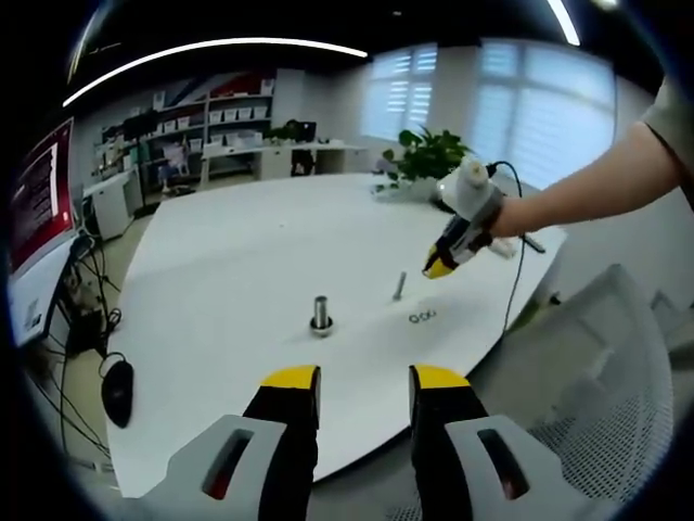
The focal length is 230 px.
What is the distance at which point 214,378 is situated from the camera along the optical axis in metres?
0.242

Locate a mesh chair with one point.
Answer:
(613, 358)

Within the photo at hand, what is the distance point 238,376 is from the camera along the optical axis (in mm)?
256

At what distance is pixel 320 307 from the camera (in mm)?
316

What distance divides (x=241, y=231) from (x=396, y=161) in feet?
2.353

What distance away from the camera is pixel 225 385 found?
239 mm

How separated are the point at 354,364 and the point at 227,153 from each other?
2874 mm

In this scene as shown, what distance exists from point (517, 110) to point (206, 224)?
2874 millimetres

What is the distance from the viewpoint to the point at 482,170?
0.237 m

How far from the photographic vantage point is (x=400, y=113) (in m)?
2.951

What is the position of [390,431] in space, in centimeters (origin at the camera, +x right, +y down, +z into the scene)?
(3.5, 20.1, 22.6)

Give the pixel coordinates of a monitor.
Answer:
(38, 212)

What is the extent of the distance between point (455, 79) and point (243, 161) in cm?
415.2

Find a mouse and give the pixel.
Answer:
[116,389]

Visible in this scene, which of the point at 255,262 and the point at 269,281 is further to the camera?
the point at 255,262

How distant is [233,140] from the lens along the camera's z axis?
3772mm

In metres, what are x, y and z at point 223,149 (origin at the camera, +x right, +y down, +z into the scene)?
(-1.678, -1.411, 2.155)

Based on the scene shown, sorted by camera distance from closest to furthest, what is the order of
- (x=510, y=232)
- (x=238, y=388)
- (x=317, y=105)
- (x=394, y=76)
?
(x=238, y=388) → (x=510, y=232) → (x=394, y=76) → (x=317, y=105)

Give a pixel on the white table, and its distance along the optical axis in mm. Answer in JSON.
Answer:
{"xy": [217, 271], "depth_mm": 426}

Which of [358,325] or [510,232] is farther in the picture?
[358,325]

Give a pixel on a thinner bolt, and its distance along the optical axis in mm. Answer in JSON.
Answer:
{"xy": [400, 284], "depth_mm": 417}

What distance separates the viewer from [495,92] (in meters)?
1.750

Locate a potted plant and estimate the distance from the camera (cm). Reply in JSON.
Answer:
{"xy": [432, 157], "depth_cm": 85.6}
